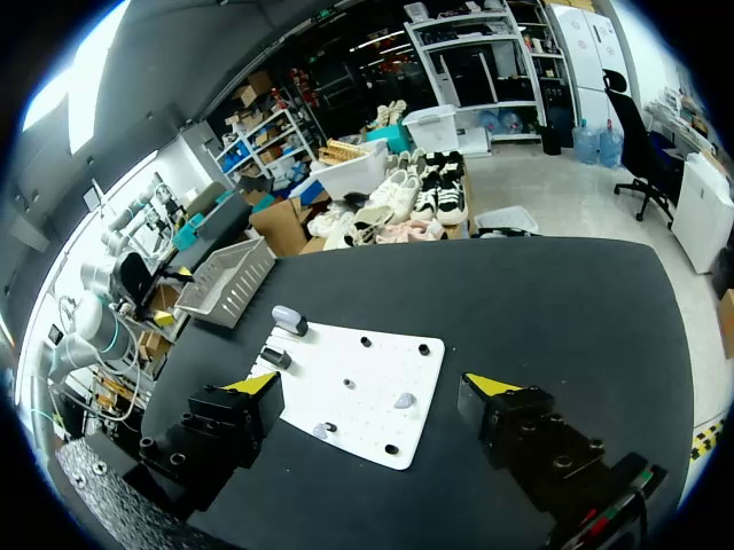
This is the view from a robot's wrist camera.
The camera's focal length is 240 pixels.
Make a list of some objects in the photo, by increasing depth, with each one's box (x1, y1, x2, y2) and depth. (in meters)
white pegboard: [250, 323, 445, 470], 0.268 m
gray plastic basket: [175, 237, 274, 328], 0.466 m
black and white sneaker: [436, 174, 468, 226], 0.779 m
white sneaker: [337, 205, 393, 249], 0.828 m
black and white sneaker: [411, 171, 440, 221], 0.850 m
white sneaker: [388, 176, 421, 225], 0.927 m
white plastic bin: [403, 105, 459, 151], 1.084 m
cardboard box: [300, 237, 326, 254], 1.086 m
white plastic bin: [311, 139, 389, 201], 1.143 m
cardboard box: [250, 201, 307, 257], 1.603 m
cardboard box: [255, 127, 281, 147], 2.942 m
cardboard box: [260, 146, 282, 164], 3.265 m

